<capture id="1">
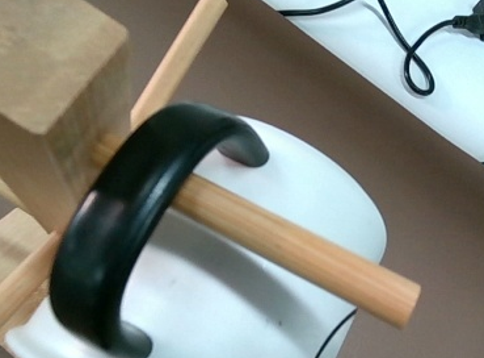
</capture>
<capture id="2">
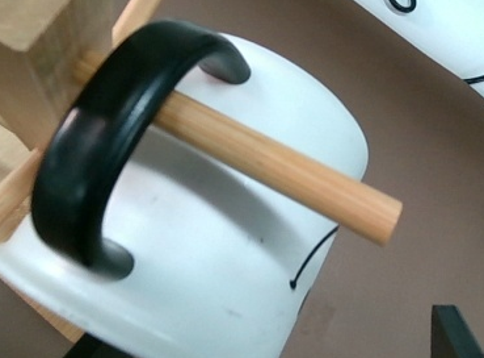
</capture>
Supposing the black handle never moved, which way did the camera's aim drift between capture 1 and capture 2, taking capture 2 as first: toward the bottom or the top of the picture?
The top.

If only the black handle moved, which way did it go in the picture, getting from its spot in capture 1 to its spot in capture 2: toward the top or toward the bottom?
Toward the top.

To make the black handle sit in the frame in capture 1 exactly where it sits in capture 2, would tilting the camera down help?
Yes.

